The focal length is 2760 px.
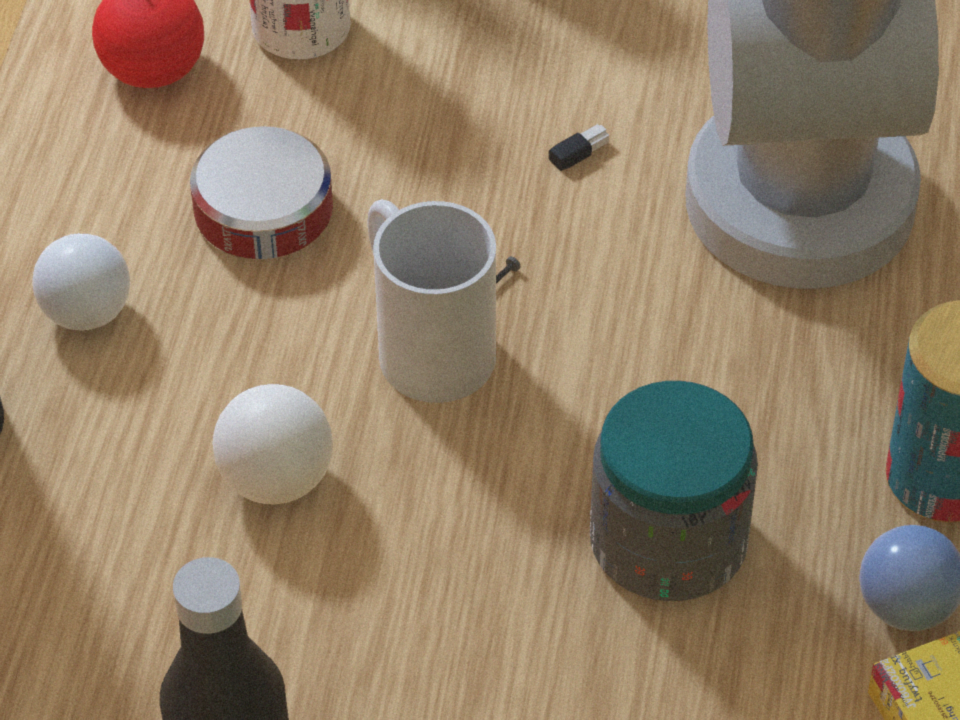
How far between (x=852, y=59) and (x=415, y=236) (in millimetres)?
266

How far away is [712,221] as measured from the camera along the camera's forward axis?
1.644 m

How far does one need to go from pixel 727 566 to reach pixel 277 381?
0.960 feet

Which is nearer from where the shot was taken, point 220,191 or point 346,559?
point 346,559

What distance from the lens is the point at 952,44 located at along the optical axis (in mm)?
1779

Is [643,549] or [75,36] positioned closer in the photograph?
[643,549]

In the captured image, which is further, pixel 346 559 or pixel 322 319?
pixel 322 319

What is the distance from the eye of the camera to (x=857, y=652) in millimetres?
1491

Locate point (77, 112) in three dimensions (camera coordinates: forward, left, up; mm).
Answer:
(1745, 254, 156)

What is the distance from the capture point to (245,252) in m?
1.658

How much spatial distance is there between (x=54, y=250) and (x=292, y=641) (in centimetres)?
28.1

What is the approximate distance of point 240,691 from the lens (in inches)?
50.52

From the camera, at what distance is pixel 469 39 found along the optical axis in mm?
1784

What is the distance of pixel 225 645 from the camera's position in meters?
1.258

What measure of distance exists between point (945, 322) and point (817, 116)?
15.2 cm

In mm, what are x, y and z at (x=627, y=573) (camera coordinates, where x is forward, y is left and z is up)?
(1498, -80, -116)

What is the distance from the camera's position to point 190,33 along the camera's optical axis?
67.85 inches
